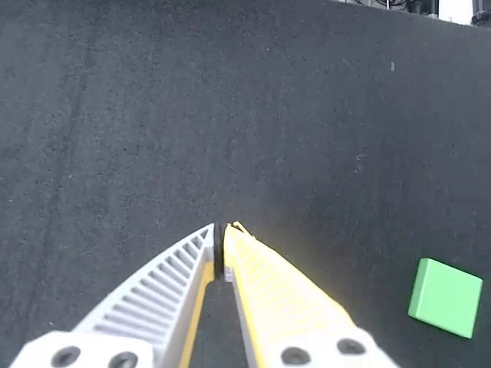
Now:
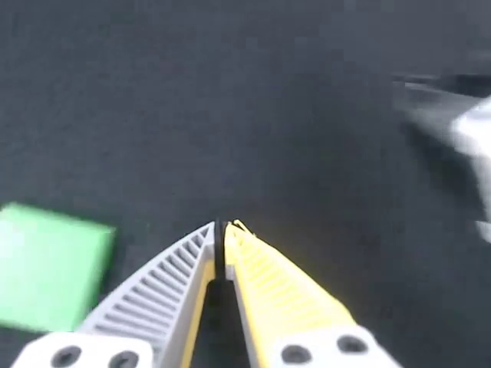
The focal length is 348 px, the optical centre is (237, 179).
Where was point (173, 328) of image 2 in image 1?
on the gripper
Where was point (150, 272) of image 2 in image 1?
on the gripper
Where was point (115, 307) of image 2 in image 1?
on the gripper
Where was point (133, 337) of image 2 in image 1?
on the gripper
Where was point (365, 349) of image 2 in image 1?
on the gripper
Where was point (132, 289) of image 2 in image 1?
on the gripper
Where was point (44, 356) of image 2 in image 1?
on the gripper
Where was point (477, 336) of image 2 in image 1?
out of view
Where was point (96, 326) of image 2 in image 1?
on the gripper
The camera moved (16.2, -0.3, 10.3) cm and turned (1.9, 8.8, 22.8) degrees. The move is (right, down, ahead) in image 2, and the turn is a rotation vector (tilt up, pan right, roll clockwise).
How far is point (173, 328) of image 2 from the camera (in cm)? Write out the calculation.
Match in image 1: it moves with the camera, so can't triangulate
Depth ~ 8.1 cm
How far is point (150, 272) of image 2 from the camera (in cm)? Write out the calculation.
Match in image 1: it moves with the camera, so can't triangulate
Depth ~ 10.0 cm
